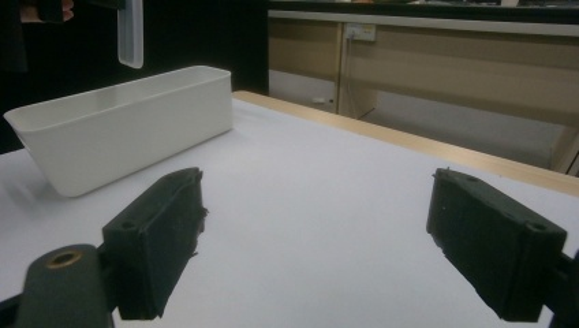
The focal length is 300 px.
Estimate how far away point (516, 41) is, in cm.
125.2
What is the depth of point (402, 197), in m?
0.339
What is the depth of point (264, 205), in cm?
33.5
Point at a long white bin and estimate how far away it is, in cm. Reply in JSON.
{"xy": [97, 133], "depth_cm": 33.8}
